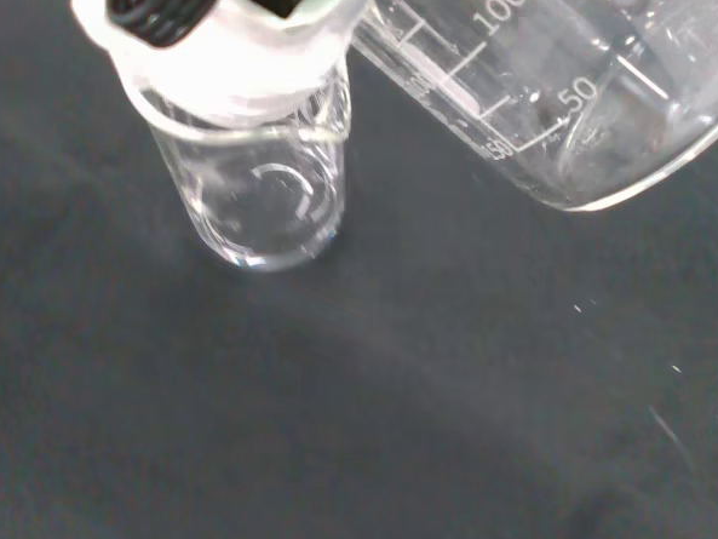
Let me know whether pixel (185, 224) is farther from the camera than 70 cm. No
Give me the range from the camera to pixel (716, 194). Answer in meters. 0.321
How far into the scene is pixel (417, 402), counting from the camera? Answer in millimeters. 281
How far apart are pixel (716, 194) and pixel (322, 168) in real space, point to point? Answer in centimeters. 17.1
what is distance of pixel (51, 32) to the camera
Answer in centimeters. 34.9
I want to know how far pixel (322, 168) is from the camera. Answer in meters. 0.303
